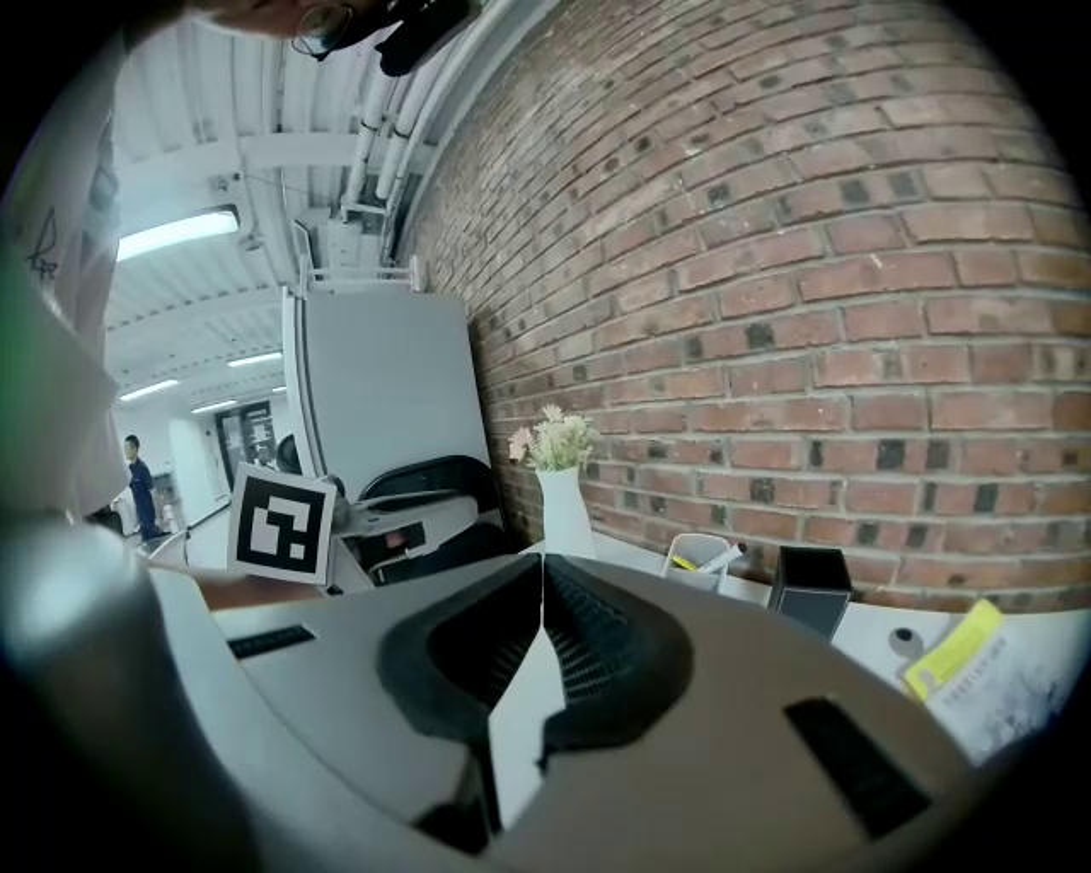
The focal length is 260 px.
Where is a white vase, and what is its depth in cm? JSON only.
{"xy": [566, 514], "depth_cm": 43.7}
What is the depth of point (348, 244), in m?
1.44
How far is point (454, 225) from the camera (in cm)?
90.6
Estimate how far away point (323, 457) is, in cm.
53.8
